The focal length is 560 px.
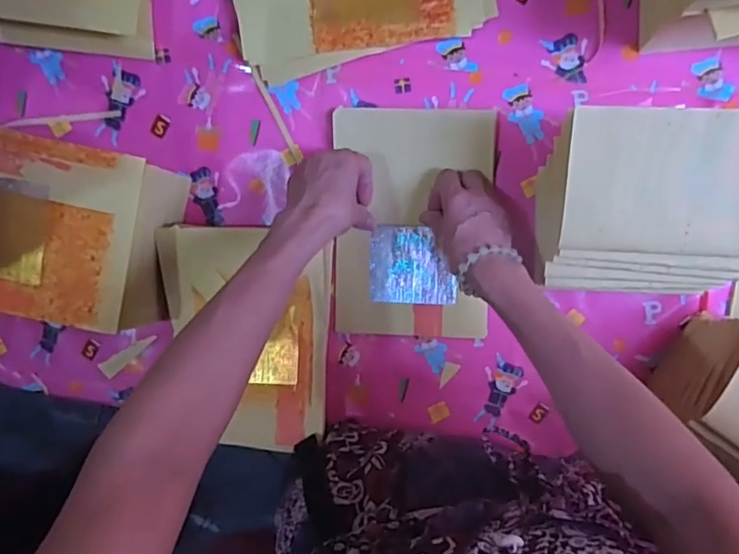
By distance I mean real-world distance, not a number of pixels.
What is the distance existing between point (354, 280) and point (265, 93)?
212mm

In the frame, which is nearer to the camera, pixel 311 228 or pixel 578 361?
pixel 578 361

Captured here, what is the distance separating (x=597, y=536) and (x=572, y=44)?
0.45 metres

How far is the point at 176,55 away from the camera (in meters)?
0.59

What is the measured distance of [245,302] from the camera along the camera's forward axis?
0.41 meters

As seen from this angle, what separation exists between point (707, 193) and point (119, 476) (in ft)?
1.51

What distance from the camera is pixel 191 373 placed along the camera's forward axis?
1.188 ft

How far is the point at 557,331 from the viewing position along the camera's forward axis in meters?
0.41

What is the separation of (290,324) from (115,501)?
293 mm

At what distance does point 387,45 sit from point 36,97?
372 millimetres

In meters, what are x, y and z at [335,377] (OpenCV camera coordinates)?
(-0.036, 0.110, 0.608)

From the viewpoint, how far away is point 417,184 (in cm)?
57.3

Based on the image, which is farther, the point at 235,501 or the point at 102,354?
the point at 235,501

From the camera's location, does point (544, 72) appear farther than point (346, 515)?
Yes

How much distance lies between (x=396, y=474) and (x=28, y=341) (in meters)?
0.46

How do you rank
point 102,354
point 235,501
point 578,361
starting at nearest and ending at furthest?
1. point 578,361
2. point 102,354
3. point 235,501

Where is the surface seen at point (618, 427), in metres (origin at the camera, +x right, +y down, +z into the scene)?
(0.165, 0.100, 0.359)

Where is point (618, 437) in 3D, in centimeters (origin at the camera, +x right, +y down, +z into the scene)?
(16.4, 10.5, 35.7)

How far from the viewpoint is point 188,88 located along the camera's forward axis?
590mm

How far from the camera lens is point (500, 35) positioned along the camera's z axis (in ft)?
1.82

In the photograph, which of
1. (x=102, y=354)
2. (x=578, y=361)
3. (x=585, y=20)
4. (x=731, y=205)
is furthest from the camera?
(x=102, y=354)

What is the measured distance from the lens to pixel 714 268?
462 millimetres

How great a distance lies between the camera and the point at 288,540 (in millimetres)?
466
